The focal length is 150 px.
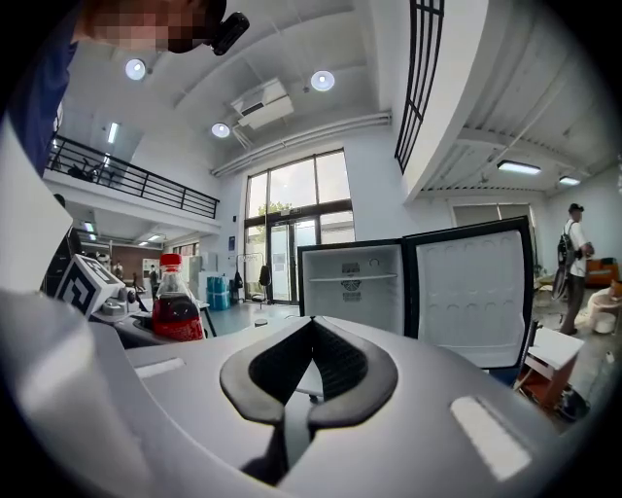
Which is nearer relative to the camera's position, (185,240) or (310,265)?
(310,265)

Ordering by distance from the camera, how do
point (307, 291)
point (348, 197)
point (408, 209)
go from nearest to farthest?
point (307, 291) < point (408, 209) < point (348, 197)

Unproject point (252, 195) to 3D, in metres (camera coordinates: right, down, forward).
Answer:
(-2.069, -1.769, 4.692)

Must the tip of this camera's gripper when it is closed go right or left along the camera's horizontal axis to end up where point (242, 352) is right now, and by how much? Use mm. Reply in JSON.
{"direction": "left", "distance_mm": 24}

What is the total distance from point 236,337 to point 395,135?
4.471 meters

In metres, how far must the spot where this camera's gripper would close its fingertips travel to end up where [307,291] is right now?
0.481

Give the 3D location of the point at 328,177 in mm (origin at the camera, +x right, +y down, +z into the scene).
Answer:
(456, -1898, 3810)

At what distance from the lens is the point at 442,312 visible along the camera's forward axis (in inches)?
13.36

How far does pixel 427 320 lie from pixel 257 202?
503.5cm

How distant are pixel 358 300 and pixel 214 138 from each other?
6118 millimetres

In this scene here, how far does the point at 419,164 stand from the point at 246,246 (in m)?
4.830

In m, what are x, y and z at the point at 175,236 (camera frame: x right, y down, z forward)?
(-5.185, -0.363, 4.364)

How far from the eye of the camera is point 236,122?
10.816 ft

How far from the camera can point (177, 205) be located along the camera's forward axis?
11.087 ft

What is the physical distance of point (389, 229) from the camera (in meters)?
2.943

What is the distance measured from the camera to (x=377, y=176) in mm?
3106

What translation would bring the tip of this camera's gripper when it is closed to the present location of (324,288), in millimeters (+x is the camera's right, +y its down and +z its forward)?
(67, 163, 631)

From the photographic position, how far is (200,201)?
13.536 ft

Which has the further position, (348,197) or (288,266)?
(288,266)

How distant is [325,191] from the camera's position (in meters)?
3.813

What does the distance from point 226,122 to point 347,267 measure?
17.178 ft

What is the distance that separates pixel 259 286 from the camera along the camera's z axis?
4234 mm

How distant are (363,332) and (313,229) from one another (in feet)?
12.574

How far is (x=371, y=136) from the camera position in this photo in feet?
10.518

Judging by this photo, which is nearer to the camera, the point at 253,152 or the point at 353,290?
the point at 353,290

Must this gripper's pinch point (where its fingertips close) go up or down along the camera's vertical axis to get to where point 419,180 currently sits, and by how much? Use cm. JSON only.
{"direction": "up", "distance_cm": 108.8}

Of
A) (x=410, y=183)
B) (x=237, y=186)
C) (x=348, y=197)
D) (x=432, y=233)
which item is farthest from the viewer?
(x=237, y=186)
